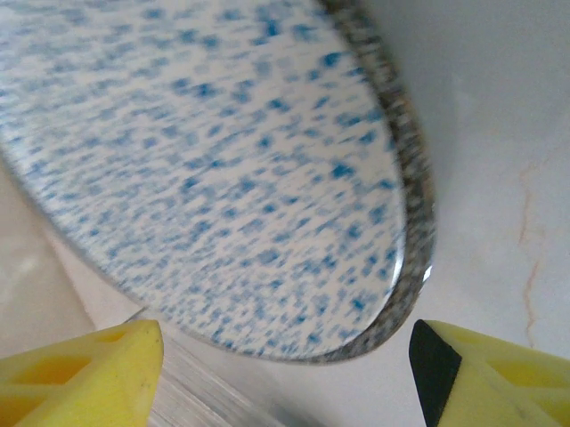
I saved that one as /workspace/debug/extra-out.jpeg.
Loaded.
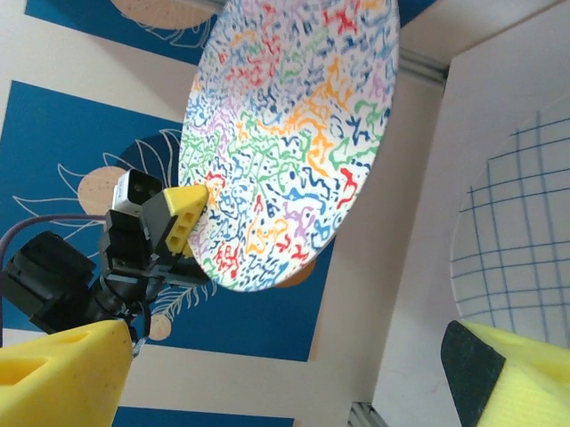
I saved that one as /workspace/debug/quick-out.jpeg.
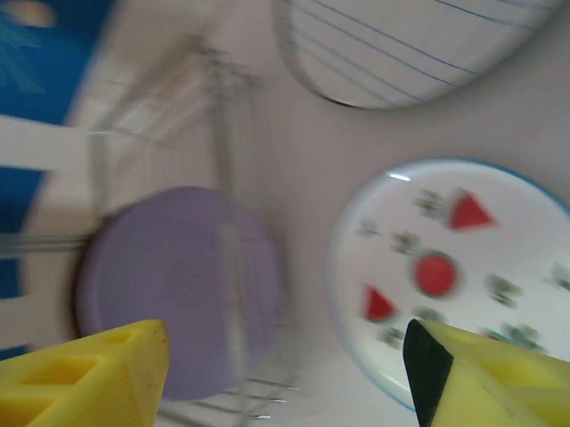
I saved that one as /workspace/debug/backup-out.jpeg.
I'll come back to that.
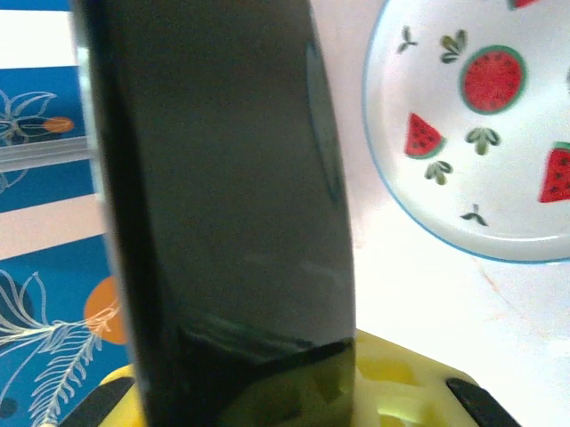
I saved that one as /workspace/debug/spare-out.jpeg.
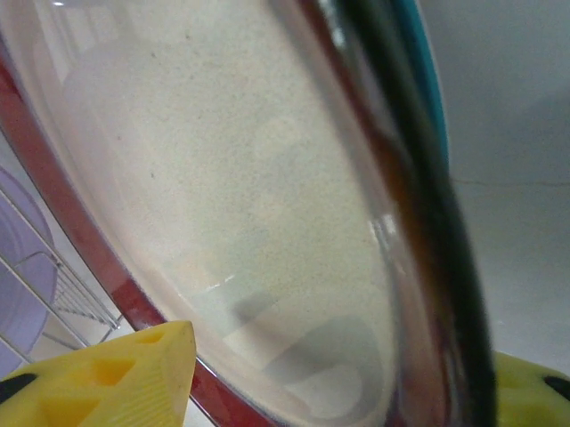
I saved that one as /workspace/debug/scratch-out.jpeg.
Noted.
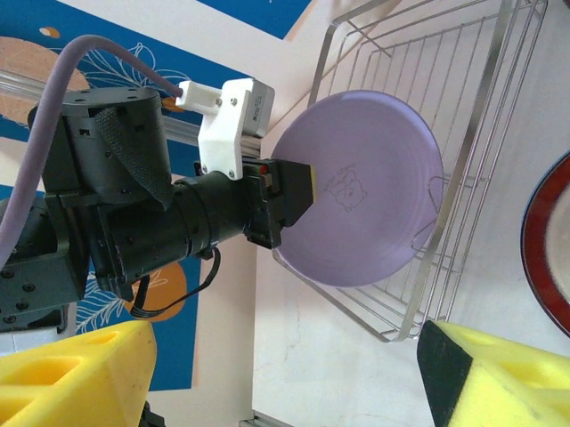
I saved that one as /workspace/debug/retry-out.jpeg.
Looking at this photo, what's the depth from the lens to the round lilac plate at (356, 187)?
Approximately 36.8 centimeters.
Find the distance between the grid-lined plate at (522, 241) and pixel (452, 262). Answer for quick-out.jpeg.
~4.7 centimeters
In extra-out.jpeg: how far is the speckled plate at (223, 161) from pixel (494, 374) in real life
Close to 11.9 centimeters.
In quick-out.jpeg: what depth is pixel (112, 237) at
It's about 30.8 centimeters away.
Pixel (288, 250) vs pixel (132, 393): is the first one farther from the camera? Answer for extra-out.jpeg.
Yes
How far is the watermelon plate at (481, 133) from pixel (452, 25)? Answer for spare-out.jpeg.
It's about 7.4 centimeters.
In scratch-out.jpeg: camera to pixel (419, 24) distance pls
I'd estimate 7.0 centimeters.
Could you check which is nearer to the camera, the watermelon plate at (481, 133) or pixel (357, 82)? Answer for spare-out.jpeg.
It looks like the watermelon plate at (481, 133) is nearer.
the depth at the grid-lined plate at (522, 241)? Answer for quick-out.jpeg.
Roughly 23.8 centimeters.
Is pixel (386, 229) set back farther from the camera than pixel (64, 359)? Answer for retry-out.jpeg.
Yes
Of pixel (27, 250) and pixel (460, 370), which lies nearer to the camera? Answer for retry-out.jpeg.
That's pixel (460, 370).
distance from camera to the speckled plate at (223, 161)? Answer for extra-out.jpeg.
I'd estimate 14.9 centimeters.
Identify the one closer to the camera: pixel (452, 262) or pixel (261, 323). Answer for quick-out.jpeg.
Pixel (452, 262) sits closer.
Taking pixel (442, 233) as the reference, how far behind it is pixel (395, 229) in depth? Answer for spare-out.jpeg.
That's about 5.5 centimeters.
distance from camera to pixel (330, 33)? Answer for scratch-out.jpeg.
Estimated at 7.9 centimeters.
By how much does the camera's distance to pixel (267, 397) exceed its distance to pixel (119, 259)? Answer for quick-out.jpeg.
That's about 40.7 centimeters.
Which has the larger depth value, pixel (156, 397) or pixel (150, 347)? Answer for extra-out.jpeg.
Pixel (156, 397) is more distant.
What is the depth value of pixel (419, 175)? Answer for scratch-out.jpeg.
The camera is 8.7 centimeters from pixel (419, 175).
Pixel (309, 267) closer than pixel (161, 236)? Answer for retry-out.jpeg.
No
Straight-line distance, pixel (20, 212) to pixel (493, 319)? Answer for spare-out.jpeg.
Somewhere around 94.1 centimeters.
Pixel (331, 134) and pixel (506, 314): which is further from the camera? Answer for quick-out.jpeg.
Pixel (506, 314).
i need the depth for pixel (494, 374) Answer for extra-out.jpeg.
Its depth is about 6.5 centimeters.
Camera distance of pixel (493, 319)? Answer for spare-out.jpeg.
25.9 centimeters or so.
